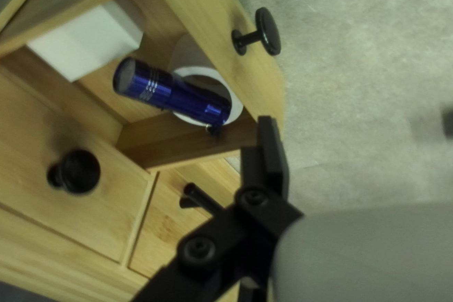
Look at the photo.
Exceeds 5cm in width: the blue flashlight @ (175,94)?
No
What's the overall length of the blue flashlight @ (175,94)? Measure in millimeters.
Roughly 86mm.
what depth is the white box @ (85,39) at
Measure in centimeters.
I'd say 23.5cm.
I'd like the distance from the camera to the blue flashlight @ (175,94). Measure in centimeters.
Roughly 24.2cm from the viewpoint.
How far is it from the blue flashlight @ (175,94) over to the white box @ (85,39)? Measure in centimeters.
Best guess: 6.6cm.
